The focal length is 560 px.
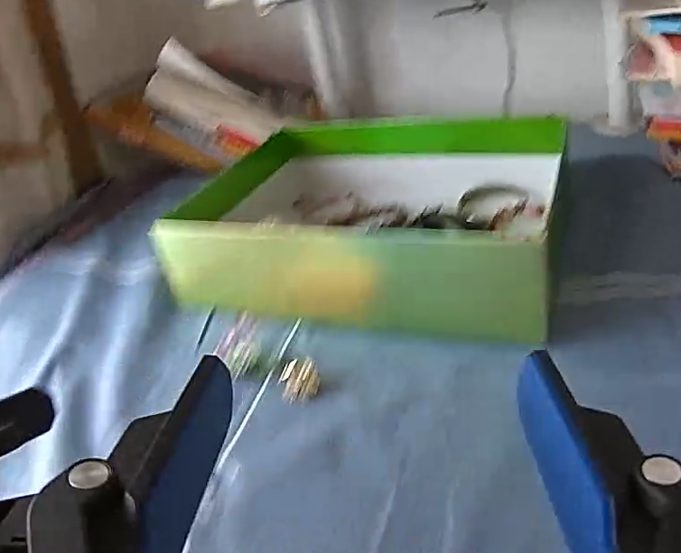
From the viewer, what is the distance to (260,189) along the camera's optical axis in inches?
19.98

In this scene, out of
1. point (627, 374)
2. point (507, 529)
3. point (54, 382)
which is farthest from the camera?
point (54, 382)

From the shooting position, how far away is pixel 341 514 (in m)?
0.24

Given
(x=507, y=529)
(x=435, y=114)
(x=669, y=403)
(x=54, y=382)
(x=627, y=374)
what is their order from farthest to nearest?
(x=435, y=114), (x=54, y=382), (x=627, y=374), (x=669, y=403), (x=507, y=529)

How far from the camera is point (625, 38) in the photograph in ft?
1.64

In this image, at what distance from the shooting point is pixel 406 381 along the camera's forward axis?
314 mm

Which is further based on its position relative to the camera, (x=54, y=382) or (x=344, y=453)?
(x=54, y=382)

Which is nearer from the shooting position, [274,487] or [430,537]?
[430,537]

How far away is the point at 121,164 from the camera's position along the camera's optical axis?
0.70 metres

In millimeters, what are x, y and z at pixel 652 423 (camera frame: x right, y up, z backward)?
(153, -77, -240)

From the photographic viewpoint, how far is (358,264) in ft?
1.07

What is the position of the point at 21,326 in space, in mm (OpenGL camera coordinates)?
(-294, -52, -452)

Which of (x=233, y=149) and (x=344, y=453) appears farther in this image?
(x=233, y=149)

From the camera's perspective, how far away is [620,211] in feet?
1.33

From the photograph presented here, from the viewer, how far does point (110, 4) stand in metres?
0.68

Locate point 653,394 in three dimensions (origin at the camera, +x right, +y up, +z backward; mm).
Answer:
(162, -66, -255)

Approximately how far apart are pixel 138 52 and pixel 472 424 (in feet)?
2.37

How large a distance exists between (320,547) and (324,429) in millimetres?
74

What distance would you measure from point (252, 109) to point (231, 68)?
178mm

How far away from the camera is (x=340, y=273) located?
33.8 centimetres

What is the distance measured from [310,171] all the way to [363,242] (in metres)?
0.24

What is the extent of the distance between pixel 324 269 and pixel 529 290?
123 mm

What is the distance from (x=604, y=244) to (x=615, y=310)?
77mm
